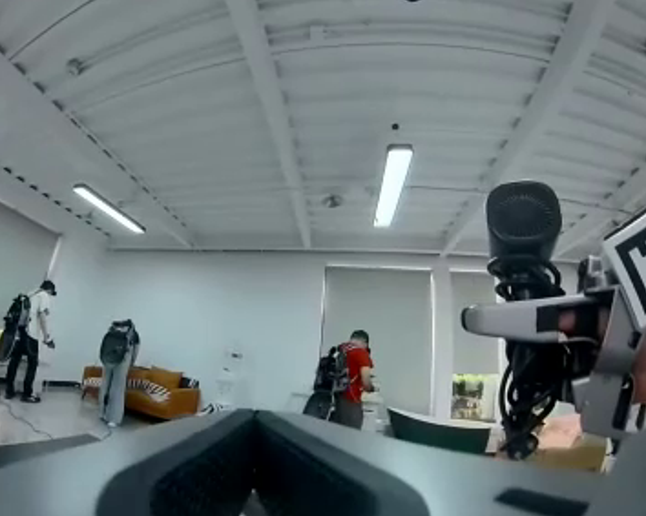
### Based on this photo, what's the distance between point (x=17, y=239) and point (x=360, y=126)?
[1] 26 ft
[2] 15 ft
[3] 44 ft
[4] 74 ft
2

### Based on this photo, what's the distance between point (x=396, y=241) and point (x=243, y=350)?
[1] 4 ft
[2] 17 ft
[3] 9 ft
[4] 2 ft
3

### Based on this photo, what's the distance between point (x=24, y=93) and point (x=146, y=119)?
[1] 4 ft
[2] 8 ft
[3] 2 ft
1

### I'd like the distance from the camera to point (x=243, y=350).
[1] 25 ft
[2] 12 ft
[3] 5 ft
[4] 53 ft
2

